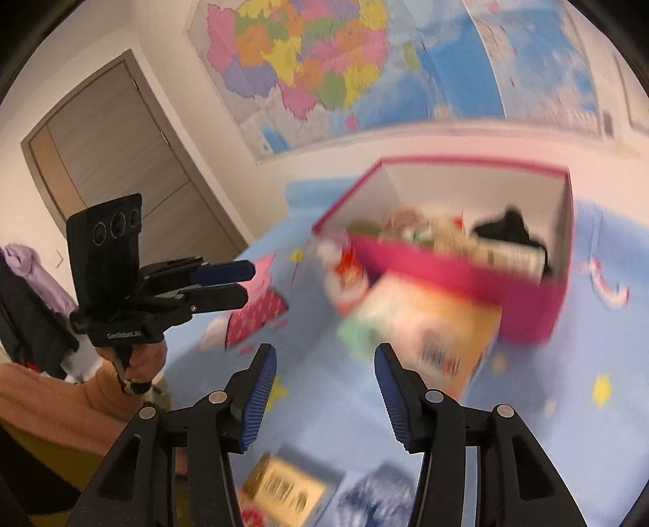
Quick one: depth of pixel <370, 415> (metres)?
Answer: 0.205 metres
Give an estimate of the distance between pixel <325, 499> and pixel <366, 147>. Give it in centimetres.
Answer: 51.6 centimetres
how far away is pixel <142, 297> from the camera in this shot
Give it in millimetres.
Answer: 150 millimetres
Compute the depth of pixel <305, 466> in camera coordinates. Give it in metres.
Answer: 0.189 metres
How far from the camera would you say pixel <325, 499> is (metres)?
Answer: 0.158 metres
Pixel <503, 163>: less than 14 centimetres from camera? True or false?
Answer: false
